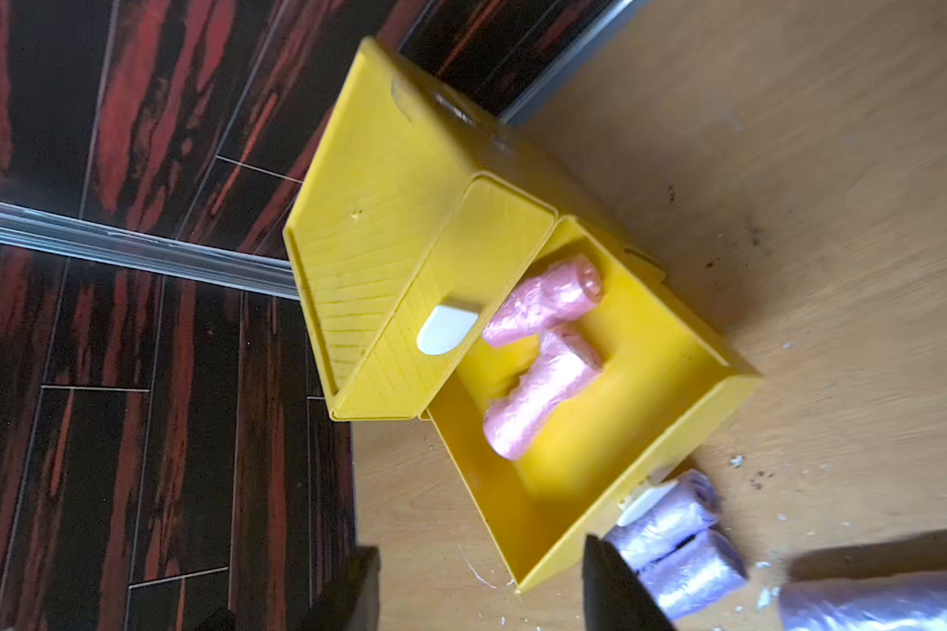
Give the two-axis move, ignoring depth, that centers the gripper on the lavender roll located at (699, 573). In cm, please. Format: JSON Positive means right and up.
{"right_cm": 15.0, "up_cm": -18.9}
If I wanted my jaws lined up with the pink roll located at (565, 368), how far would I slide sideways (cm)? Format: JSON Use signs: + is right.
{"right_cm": 6.3}
